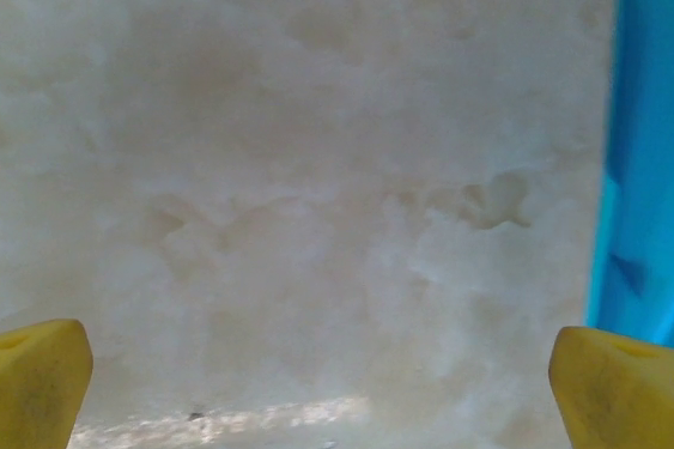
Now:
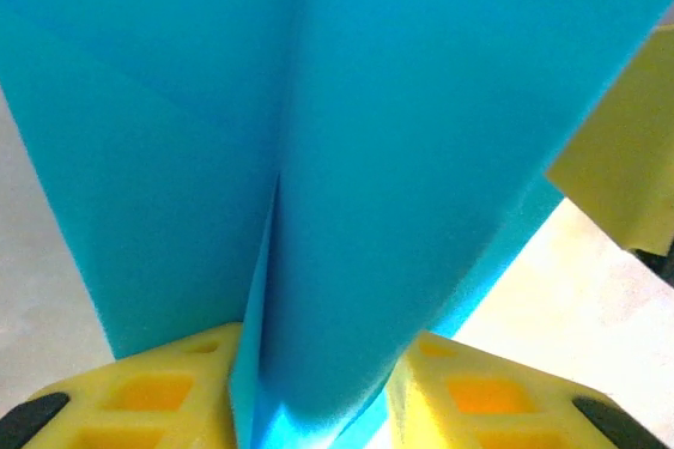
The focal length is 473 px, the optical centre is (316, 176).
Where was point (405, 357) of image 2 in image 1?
moved
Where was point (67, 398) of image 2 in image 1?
on the gripper
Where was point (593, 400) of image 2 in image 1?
on the gripper
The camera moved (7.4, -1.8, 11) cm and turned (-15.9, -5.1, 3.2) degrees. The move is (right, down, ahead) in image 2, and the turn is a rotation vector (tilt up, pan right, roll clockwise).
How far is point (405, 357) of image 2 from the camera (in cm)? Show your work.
Same point in image 1: it moved, so can't triangulate
Depth ~ 7.7 cm
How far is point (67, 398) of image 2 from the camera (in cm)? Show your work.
Same point in image 1: it moves with the camera, so can't triangulate
Depth ~ 6.3 cm
